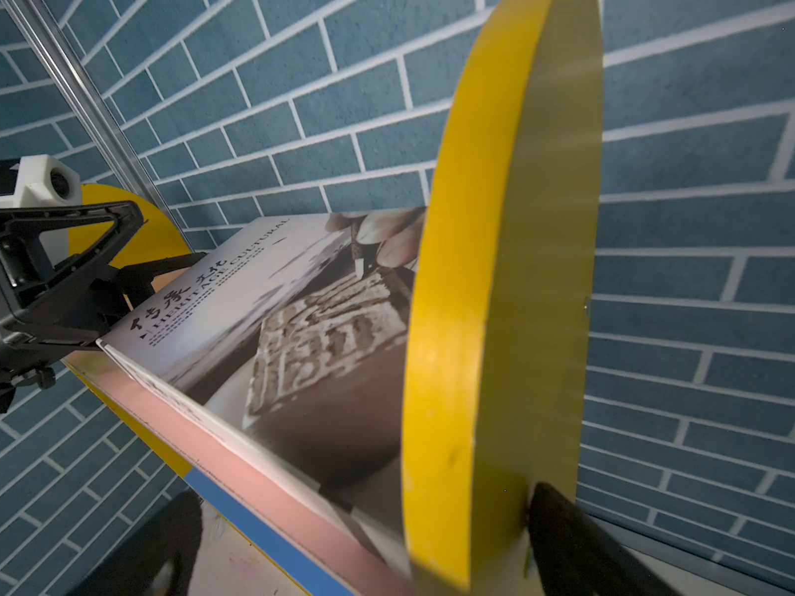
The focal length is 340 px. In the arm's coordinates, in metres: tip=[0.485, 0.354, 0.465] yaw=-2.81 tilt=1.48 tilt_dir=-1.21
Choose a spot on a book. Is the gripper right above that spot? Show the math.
Book: pixel (266, 344)
Spot straight below the gripper: (388, 569)
Error right in the image ≈ -0.046 m
Error up in the image ≈ 0.081 m
Image right, in the arm's axes = (cos(yaw), sin(yaw)) = (cos(-2.81), sin(-2.81)) = (-0.946, -0.326)
Image up, in the arm's axes = (-sin(yaw), cos(yaw)) = (0.326, -0.946)
Move = error right · image right + error up · image up = -0.046 · (-0.946, -0.326) + 0.081 · (0.326, -0.946) = (0.070, -0.062) m
Target = tip + move = (0.485, 0.354) + (0.070, -0.062) = (0.555, 0.292) m
Length of the move = √(0.070² + (-0.062)²) = 0.094 m
Lined up (within 0.02 m)? 0.094 ≥ 0.02, so no
